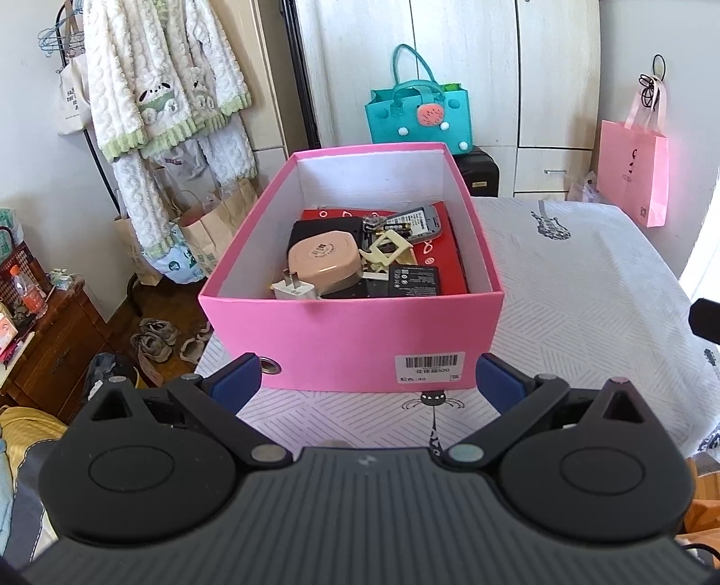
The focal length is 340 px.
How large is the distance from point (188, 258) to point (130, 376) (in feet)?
1.84

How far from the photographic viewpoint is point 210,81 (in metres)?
0.92

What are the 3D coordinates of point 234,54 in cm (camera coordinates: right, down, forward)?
(-46.0, -78.5, 92.3)

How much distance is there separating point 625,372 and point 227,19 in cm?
144.6

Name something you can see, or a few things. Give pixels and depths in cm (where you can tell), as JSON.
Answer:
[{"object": "black battery", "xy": [414, 279], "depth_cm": 32.0}, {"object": "pink shoebox", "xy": [360, 341], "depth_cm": 22.6}, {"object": "wooden cabinet", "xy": [49, 351]}, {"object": "white plug", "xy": [295, 290], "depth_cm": 30.4}, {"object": "beige rounded case", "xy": [322, 263], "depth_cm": 33.0}, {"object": "red flat box", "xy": [438, 251], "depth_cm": 36.9}]

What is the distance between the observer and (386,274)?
34.8 cm

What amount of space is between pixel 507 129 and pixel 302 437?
3.957 ft

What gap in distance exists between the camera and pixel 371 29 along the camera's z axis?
0.87m

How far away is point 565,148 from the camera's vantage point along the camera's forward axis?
1.09 m

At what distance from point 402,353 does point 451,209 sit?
227 millimetres

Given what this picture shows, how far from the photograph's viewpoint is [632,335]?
0.891 ft

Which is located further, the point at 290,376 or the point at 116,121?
the point at 116,121

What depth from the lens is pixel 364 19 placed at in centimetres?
84.5

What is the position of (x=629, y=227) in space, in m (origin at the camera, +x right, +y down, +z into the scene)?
(0.431, -0.081, 0.418)

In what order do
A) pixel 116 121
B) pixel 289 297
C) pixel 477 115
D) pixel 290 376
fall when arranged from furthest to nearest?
pixel 477 115 → pixel 116 121 → pixel 289 297 → pixel 290 376

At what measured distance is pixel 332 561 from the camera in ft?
0.12

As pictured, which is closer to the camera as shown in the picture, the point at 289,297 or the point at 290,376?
the point at 290,376

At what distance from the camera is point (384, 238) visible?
37.5cm
